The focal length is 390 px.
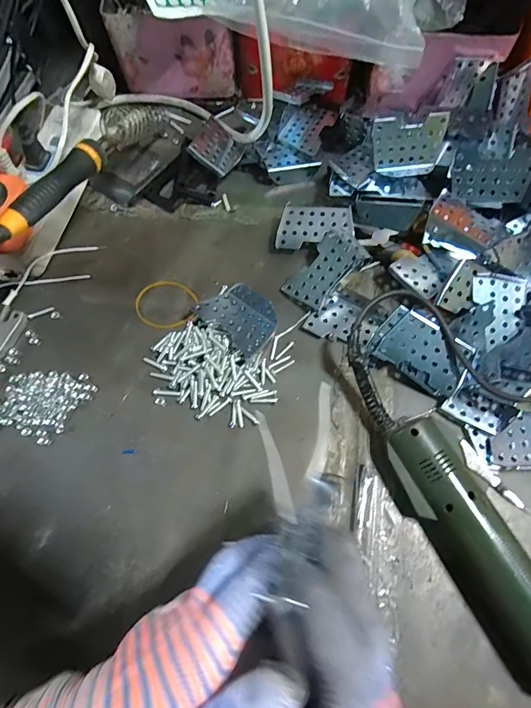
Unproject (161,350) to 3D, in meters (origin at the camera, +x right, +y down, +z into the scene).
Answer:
(-0.091, -0.003, 0.344)

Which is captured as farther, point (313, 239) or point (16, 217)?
point (313, 239)

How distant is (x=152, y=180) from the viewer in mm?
420

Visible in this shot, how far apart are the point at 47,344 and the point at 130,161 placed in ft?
0.716

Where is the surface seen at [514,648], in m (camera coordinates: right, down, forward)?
(0.161, 0.191, 0.255)

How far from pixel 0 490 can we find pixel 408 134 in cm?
47.1

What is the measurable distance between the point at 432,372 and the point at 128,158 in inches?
14.88

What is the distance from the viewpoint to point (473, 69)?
0.406 m

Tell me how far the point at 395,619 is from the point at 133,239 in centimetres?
39.4

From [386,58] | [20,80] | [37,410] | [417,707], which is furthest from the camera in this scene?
[20,80]

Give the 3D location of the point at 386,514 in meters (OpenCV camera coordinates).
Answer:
(0.091, 0.121, 0.297)

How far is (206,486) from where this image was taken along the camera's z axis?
0.304m

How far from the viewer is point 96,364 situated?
0.343 metres

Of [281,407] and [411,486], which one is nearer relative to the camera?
[411,486]

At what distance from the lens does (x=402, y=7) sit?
0.341 metres

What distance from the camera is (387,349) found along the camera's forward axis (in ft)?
1.062

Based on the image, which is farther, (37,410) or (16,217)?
(37,410)

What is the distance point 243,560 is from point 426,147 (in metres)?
0.395

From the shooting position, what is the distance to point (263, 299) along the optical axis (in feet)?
1.202

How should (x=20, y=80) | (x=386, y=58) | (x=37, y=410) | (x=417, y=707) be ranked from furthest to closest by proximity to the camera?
(x=20, y=80) > (x=386, y=58) > (x=37, y=410) > (x=417, y=707)

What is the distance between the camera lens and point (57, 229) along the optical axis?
1.284 feet

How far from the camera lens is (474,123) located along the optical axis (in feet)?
1.252

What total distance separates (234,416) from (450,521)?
173mm
